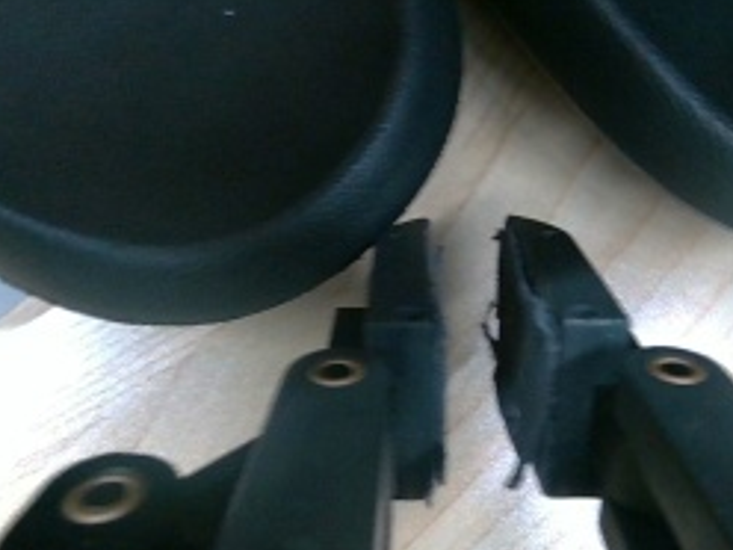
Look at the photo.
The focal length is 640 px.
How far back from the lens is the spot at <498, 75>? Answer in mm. approximately 132 millimetres
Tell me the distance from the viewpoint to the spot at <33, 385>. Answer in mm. approximately 126 millimetres
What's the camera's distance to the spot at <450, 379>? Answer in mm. approximately 124 millimetres
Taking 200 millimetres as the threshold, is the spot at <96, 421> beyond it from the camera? no
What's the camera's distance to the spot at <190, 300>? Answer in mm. approximately 95 millimetres
